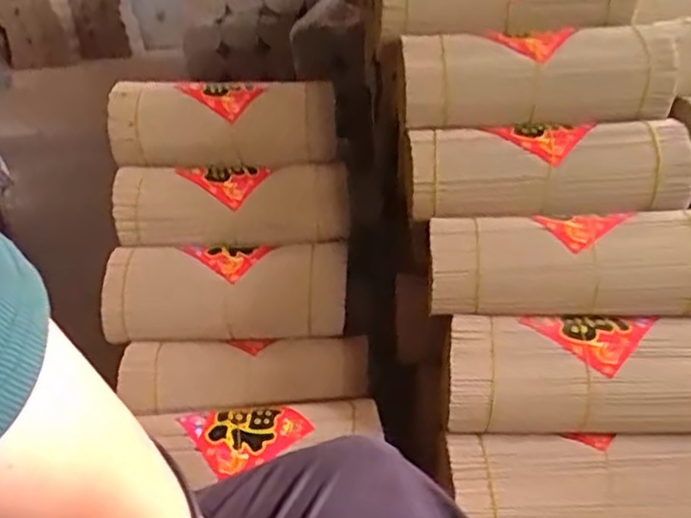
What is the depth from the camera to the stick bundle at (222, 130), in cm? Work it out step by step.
Edges: (107, 124), (335, 124)
Physical span across the view ≈ 31.6 cm
Span in the image = 335 - 107 = 228 px
Focal length ≈ 690 px
Distance = focal length · physical span / span in the image = 690 · 31.6 / 228 = 95.6 cm
